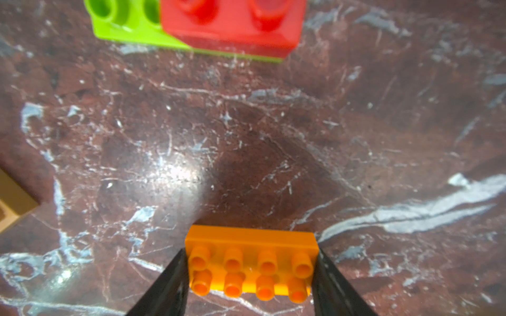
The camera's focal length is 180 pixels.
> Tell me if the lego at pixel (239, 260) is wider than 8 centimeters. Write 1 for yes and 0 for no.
0
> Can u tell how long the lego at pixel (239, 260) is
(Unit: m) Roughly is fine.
0.06 meters.
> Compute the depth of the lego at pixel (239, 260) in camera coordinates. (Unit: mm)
82 millimeters.
